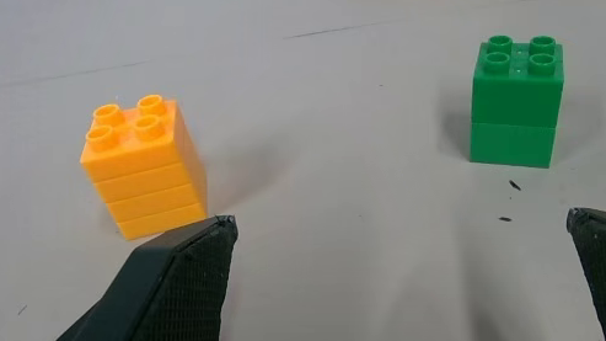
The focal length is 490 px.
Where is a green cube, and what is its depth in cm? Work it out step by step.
Position in the image: (516, 100)
Edge pixels: (511, 165), (521, 43)
Span in the image = sqrt((521 - 511)^2 + (165 - 43)^2) = 122 px
Actual span: about 4.5 cm
Distance from the camera = focal length * actual span / span in the image = 490 * 4.5 / 122 = 18.1 cm
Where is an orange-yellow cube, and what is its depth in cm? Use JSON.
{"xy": [141, 166], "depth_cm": 15.9}
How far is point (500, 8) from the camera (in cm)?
30.9
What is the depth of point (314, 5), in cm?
34.5
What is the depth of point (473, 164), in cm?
19.0
